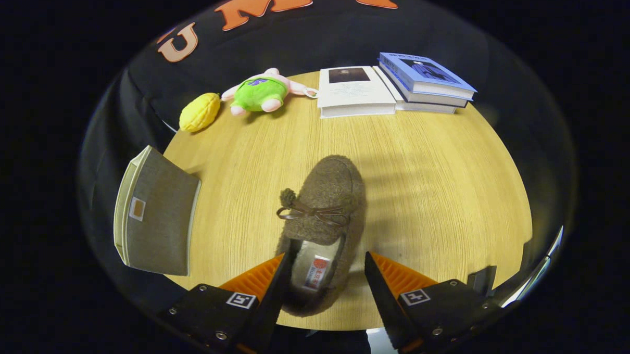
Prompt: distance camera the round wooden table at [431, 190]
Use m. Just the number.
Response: 0.222

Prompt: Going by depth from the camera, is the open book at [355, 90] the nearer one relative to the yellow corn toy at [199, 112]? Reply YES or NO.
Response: YES.

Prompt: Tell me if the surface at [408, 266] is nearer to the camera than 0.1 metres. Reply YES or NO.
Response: NO.

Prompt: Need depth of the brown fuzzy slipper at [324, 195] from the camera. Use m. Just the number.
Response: 0.168

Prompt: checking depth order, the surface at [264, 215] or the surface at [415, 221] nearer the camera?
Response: surface at [415, 221]

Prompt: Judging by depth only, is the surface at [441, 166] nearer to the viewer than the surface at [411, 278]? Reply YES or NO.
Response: NO.

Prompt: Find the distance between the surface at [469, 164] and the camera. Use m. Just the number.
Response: 0.219

